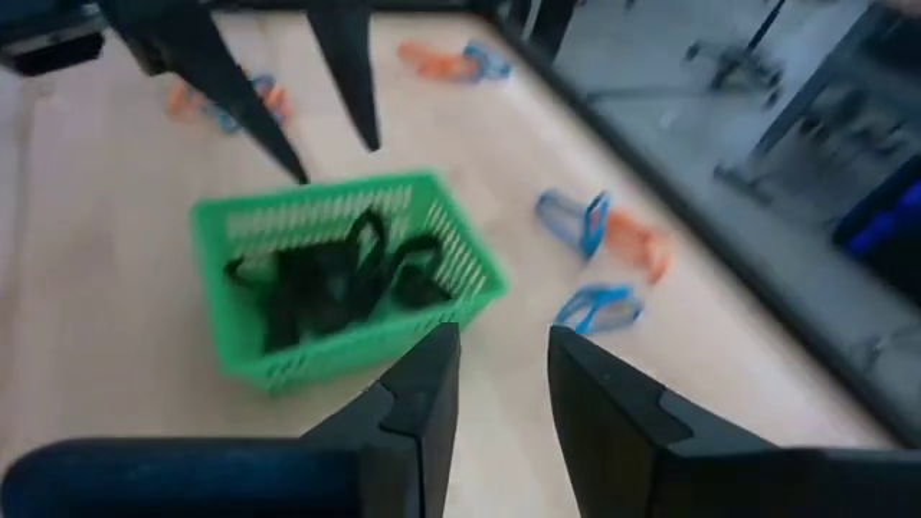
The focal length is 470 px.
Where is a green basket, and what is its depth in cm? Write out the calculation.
Position in the image: (253, 225)
Endpoints: (209, 302), (480, 242)
Size in the image = √((480 − 209)² + (302 − 242)²) = 278 px
True size ≈ 14.9 cm
Depth = focal length × true size ÷ size in the image = 470 × 14.9 ÷ 278 = 25.2 cm
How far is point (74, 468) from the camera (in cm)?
3.4
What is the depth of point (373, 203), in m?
0.311
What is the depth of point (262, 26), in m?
0.512
